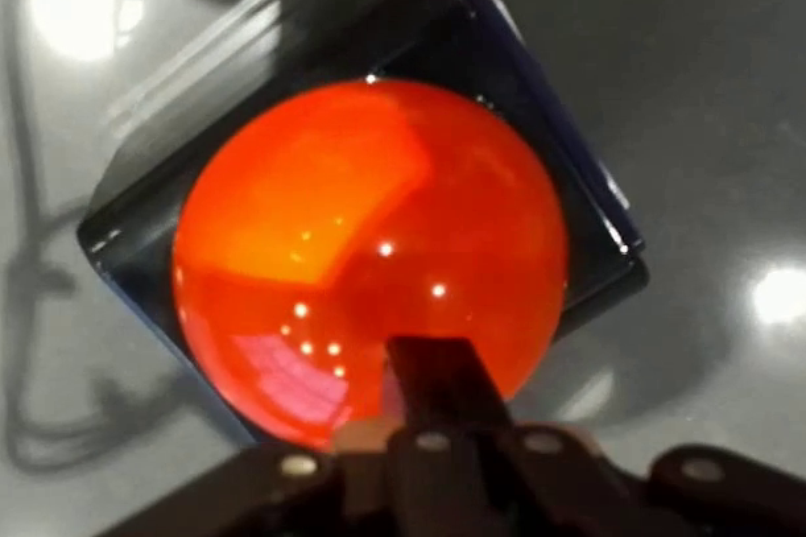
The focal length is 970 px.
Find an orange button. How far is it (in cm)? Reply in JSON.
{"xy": [370, 221], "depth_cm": 20.2}
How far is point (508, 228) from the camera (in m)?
0.20
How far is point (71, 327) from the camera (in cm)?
32.4
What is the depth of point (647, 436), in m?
0.34
